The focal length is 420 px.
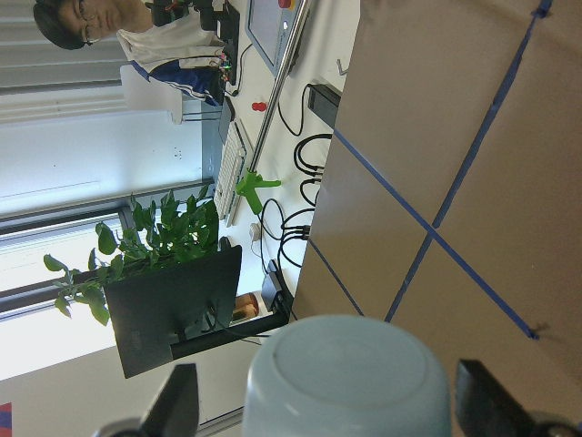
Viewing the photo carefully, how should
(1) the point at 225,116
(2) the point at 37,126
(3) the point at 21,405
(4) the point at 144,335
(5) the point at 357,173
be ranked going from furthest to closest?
(2) the point at 37,126
(3) the point at 21,405
(1) the point at 225,116
(4) the point at 144,335
(5) the point at 357,173

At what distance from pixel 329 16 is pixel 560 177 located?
0.510m

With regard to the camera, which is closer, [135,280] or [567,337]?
[567,337]

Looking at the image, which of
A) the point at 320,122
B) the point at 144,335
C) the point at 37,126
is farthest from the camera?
the point at 37,126

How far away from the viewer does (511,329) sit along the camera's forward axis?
44.4 centimetres

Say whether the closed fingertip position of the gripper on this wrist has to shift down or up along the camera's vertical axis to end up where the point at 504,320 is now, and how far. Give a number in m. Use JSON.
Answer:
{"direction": "down", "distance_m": 0.051}

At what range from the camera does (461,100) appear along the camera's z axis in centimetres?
43.9

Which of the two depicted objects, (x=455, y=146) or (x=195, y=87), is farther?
(x=195, y=87)

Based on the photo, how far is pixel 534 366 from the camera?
429 millimetres

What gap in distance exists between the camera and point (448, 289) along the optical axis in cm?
51.4

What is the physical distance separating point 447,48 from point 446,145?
100 millimetres

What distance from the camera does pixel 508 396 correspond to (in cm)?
11.9

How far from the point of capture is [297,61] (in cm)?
86.0

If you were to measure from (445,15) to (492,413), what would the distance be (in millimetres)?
423

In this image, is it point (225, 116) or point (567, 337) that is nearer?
point (567, 337)

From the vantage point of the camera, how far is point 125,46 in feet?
4.737

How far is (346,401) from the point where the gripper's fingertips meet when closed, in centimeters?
5.9

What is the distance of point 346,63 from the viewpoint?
72.0 centimetres

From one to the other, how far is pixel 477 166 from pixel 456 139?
0.128 feet

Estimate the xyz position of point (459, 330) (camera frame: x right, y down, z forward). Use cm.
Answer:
(20.2, 13.5, 51.3)

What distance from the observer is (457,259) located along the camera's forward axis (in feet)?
1.606

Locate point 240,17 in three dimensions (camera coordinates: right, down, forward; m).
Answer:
(-0.131, -0.504, 1.061)

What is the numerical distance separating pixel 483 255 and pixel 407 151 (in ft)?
0.508

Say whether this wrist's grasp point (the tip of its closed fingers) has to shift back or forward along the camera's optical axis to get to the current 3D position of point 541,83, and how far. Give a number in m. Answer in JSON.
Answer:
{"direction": "forward", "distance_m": 0.201}

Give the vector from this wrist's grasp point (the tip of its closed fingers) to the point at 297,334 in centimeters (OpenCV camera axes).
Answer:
(-1.0, -2.2, -3.2)

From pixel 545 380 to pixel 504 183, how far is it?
7.91 inches

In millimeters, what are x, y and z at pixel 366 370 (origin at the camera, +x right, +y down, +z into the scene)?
(19, 40, 110)
